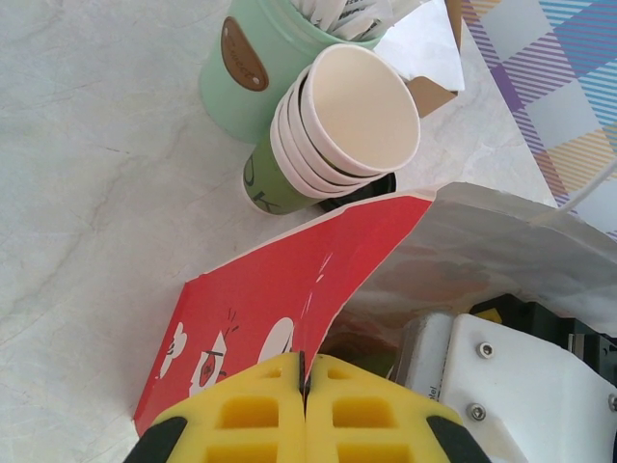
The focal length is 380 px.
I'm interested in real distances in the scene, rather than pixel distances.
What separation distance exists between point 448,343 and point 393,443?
3.13 inches

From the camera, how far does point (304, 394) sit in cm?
7.1

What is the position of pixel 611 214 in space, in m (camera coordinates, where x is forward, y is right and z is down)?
(0.642, 0.529, -0.031)

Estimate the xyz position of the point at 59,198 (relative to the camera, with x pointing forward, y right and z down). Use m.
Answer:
(0.285, -0.185, -0.026)

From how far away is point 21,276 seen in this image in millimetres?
263

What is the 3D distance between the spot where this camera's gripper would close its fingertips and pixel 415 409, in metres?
0.034

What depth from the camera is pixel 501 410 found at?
0.119m

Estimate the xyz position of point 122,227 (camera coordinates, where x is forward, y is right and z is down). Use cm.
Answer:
(30.2, -14.4, -0.4)

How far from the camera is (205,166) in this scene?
1.138ft

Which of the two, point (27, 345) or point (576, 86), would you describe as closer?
point (27, 345)

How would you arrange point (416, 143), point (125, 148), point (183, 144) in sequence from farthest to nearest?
point (183, 144) > point (125, 148) > point (416, 143)

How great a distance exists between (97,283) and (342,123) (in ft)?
0.741

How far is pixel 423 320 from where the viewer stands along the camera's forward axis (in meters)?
0.133

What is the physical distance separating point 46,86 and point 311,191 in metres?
0.229

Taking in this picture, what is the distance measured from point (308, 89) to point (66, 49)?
0.230 metres

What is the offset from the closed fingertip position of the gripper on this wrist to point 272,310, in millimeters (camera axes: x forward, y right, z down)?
(33, -11, -9)

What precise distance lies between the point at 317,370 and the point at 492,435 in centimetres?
7.5

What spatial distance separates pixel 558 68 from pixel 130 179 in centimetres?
67.4

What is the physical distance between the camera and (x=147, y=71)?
34.0 cm

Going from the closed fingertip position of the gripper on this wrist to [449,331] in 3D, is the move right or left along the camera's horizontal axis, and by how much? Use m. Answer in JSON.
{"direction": "right", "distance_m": 0.050}

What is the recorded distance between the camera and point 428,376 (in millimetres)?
125

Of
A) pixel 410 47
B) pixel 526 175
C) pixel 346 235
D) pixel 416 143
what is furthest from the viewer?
pixel 526 175

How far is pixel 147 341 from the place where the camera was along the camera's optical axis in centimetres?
29.2

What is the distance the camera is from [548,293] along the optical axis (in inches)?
6.13

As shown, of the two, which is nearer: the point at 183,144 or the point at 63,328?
the point at 63,328

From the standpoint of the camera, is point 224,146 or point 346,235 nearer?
point 346,235

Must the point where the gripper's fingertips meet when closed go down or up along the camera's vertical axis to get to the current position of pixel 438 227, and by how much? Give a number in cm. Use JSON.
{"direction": "up", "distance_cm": 3.7}
